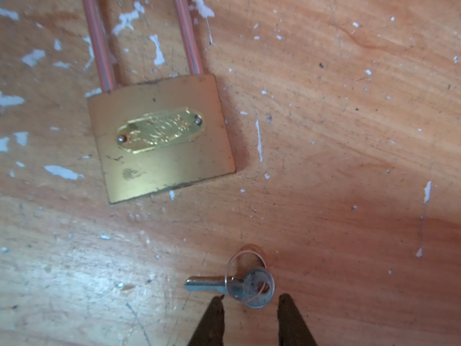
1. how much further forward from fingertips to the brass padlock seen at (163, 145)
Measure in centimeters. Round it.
about 3 centimeters
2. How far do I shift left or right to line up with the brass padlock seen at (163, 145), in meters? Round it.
0.04 meters to the left
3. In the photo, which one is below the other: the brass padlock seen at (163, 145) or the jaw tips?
the jaw tips
